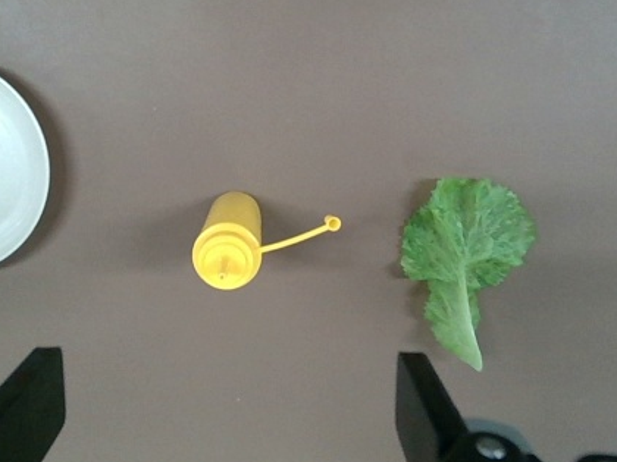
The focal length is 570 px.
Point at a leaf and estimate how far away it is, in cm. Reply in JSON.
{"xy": [466, 244], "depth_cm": 51.1}
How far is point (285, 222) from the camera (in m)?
0.532
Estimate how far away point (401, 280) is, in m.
0.538
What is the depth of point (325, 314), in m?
0.543
